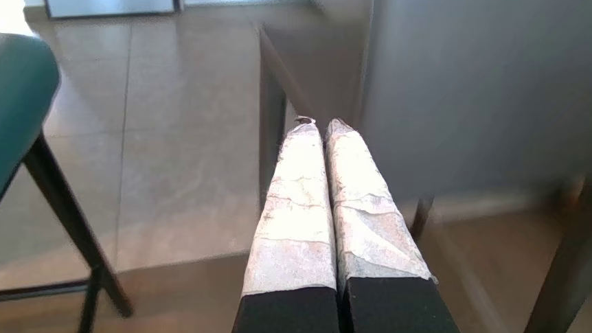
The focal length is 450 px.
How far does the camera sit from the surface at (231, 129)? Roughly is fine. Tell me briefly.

Approximately 1.5 metres.

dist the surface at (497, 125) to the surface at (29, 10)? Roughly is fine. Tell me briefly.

About 2.5 metres, straight-line.

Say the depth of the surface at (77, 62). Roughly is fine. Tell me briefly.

1.8 metres from the camera.

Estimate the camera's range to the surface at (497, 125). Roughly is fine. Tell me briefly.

Somewhere near 0.4 metres.

